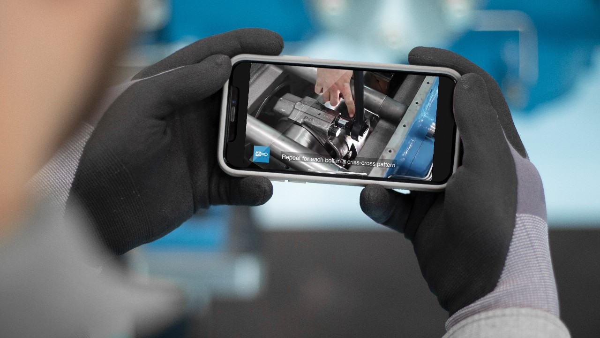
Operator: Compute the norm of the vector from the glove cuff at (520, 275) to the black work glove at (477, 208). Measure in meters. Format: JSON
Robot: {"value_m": 0.046}
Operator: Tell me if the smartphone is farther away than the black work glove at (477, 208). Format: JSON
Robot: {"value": true}
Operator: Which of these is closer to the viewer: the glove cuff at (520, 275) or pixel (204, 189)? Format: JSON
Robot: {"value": "glove cuff at (520, 275)"}
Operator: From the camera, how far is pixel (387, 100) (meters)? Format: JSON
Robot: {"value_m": 0.363}
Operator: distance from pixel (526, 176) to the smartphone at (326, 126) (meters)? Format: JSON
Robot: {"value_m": 0.134}
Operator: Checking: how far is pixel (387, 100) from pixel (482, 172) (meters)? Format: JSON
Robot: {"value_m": 0.078}
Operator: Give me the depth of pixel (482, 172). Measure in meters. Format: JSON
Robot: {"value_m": 0.329}
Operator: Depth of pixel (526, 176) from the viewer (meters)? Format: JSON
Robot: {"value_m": 0.346}
